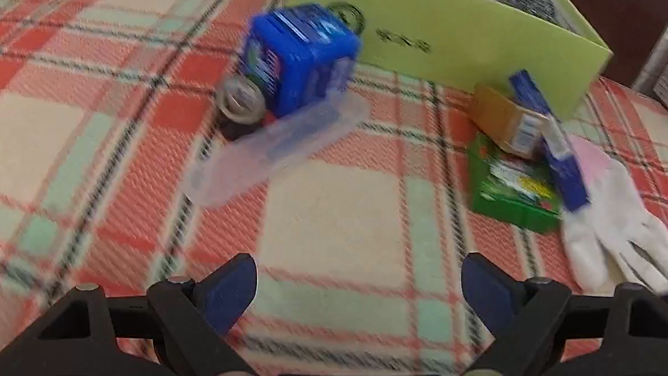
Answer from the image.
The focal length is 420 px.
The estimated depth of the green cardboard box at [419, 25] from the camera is 312 millimetres.
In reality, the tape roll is 30 millimetres wide.
